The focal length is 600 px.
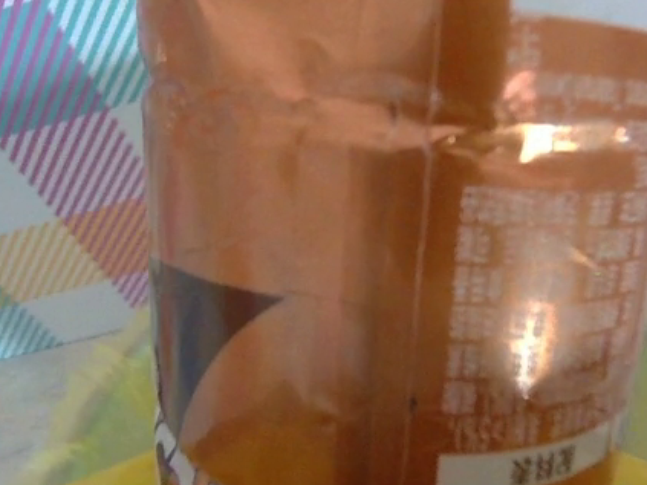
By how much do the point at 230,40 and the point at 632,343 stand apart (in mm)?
51

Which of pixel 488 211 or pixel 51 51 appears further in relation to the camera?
pixel 51 51

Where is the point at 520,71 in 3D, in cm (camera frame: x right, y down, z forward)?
(1.7, -1.5, 5.1)

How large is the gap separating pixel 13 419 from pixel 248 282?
2.098ft

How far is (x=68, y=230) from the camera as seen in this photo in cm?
53.0

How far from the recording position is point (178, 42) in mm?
61

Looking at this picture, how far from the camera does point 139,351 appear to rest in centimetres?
27.3

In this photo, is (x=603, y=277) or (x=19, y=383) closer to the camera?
(x=603, y=277)

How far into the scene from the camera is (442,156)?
5.1cm

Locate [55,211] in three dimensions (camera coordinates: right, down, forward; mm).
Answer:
(-220, -25, 513)

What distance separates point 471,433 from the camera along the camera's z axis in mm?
54

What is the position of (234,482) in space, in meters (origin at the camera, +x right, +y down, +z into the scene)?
(-0.009, 0.024, 0.060)

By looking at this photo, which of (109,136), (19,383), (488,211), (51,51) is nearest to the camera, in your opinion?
(488,211)

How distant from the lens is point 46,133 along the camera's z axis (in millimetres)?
456

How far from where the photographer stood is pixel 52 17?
0.393 meters

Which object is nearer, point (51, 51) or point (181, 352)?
point (181, 352)

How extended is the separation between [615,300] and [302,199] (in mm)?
32

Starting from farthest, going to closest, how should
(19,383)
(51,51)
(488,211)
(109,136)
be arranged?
(19,383) > (109,136) > (51,51) > (488,211)

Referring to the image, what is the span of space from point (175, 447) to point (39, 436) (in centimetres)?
59.7

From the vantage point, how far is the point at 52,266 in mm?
561

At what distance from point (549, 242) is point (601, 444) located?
23 millimetres

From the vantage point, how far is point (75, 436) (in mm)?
252
